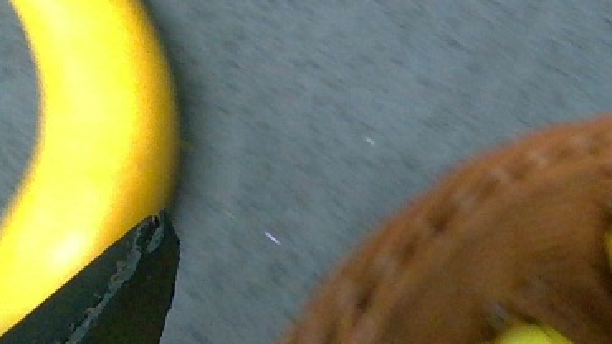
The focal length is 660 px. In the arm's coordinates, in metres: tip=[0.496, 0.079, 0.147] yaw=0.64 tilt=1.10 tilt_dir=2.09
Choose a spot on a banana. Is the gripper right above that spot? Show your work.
Banana: pixel (103, 162)
Where the gripper would land: (347, 315)
Error right in the image ≈ -0.065 m
Error up in the image ≈ 0.043 m
Image right, in the arm's axes = (cos(yaw), sin(yaw)) = (cos(0.64), sin(0.64)) = (0.802, 0.597)
Image up, in the arm's axes = (-sin(yaw), cos(yaw)) = (-0.597, 0.802)
Move = error right · image right + error up · image up = -0.065 · (0.802, 0.597) + 0.043 · (-0.597, 0.802) = (-0.078, -0.004) m
Target = tip + move = (0.496, 0.079) + (-0.078, -0.004) = (0.418, 0.075) m
Length of the move = √((-0.078)² + (-0.004)²) = 0.078 m
Lined up (within 0.02 m)? 0.078 ≥ 0.02, so no
